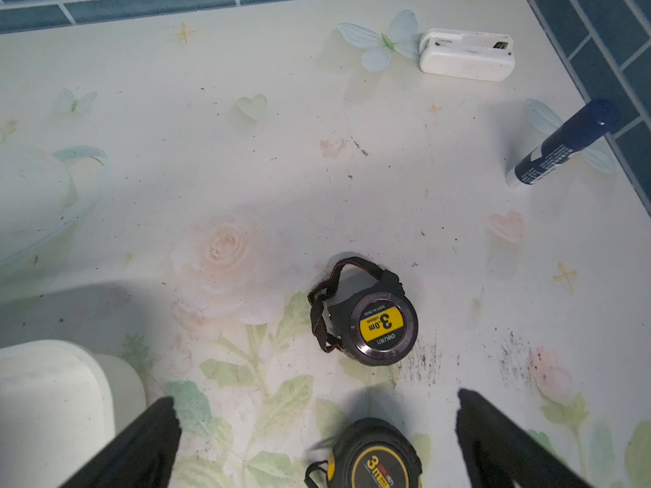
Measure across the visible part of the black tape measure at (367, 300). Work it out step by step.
Real span ≈ 7.8 cm
Edges: (350, 355), (378, 266)
Apparent span = √((378 - 350)² + (355 - 266)²) = 93 px
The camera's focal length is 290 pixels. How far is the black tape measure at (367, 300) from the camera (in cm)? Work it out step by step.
Depth = focal length × real span / apparent span = 290 × 7.8 / 93 = 24.3 cm
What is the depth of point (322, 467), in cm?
22.4
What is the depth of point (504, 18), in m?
0.39
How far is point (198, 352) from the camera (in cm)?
24.8
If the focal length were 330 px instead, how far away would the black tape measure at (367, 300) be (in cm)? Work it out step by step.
Depth = focal length × real span / apparent span = 330 × 7.8 / 93 = 27.7 cm
